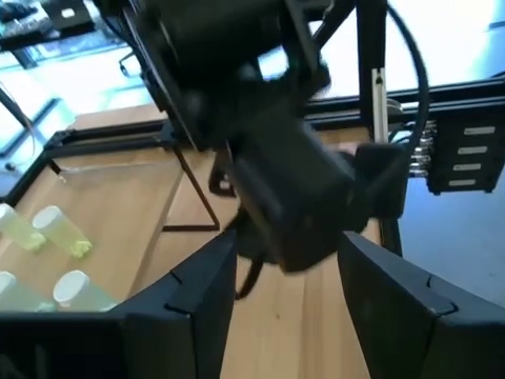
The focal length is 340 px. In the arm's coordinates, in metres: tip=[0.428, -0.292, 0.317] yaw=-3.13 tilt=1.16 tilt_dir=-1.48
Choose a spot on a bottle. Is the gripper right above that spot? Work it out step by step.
Bottle: at (2, 219)
Going straight down, the gripper lands: below the picture
Offset right in the picture ≈ -0.299 m
Offset up in the picture ≈ 0.164 m
Picture right, in the arm's axes = (cos(yaw), sin(yaw)) = (cos(-3.13), sin(-3.13)) = (-1.000, -0.012)
Picture up, in the arm's axes = (-sin(yaw), cos(yaw)) = (0.012, -1.000)
Move = offset right × picture right + offset up × picture up = -0.299 × (-1.000, -0.012) + 0.164 × (0.012, -1.000) = (0.301, -0.160) m
Goal = tip + move = (0.428, -0.292) + (0.301, -0.160) = (0.729, -0.452) m
Length of the move = √(0.301² + (-0.160)²) = 0.341 m
Lined up (within 0.02 m)? 0.341 ≥ 0.02, so no
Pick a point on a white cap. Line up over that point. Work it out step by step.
White cap: at (75, 280)
Going straight down, the gripper lands: below the picture
Offset right in the picture ≈ -0.176 m
Offset up in the picture ≈ 0.077 m
Picture right, in the arm's axes = (cos(yaw), sin(yaw)) = (cos(-3.13), sin(-3.13)) = (-1.000, -0.012)
Picture up, in the arm's axes = (-sin(yaw), cos(yaw)) = (0.012, -1.000)
Move = offset right × picture right + offset up × picture up = -0.176 × (-1.000, -0.012) + 0.077 × (0.012, -1.000) = (0.177, -0.075) m
Goal = tip + move = (0.428, -0.292) + (0.177, -0.075) = (0.605, -0.367) m
Length of the move = √(0.177² + (-0.075)²) = 0.192 m
Lined up already (within 0.02 m)? 0.192 ≥ 0.02, so no
